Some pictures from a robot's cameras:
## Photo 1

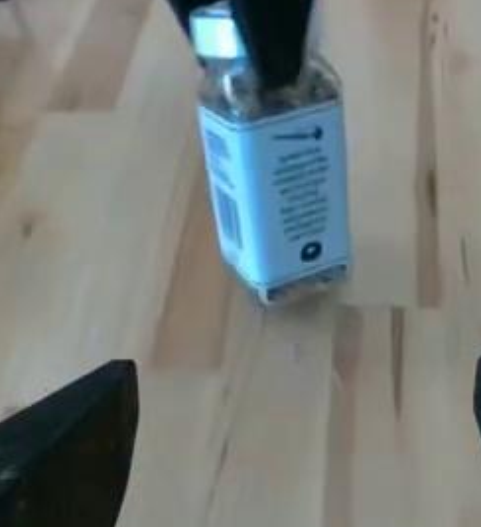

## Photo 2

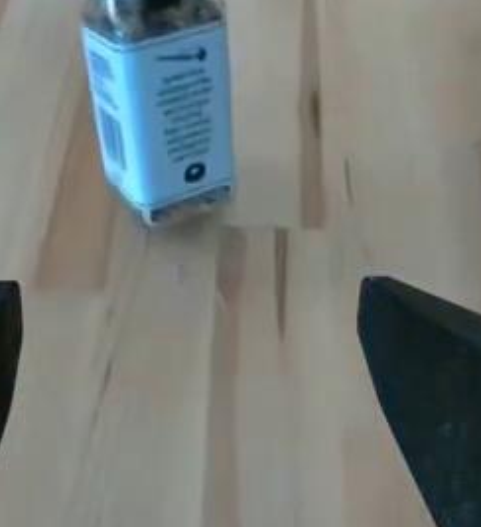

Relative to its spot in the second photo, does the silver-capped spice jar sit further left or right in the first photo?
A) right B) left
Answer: A
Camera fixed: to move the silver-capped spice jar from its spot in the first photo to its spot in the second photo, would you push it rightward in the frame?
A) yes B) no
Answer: B
